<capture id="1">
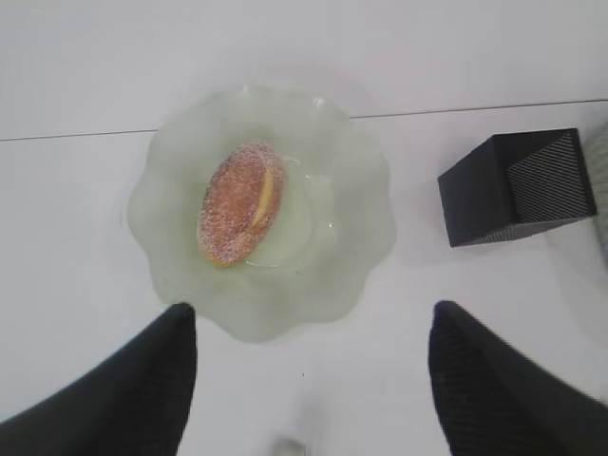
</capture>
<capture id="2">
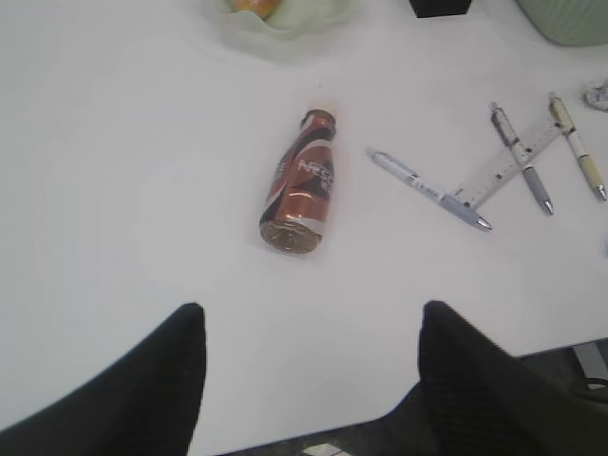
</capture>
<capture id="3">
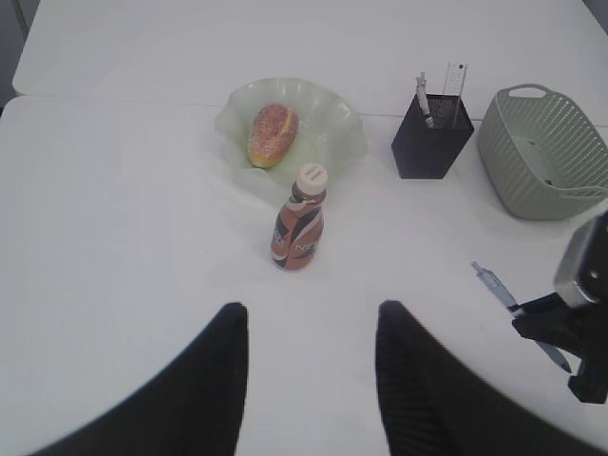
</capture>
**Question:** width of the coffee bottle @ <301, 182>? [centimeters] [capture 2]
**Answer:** About 5.5 cm

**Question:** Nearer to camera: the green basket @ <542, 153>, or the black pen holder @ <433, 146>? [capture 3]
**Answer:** The black pen holder

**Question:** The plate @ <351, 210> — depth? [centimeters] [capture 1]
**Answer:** About 42.5 cm

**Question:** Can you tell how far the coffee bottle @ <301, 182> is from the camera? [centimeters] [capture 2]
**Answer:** About 41.6 cm

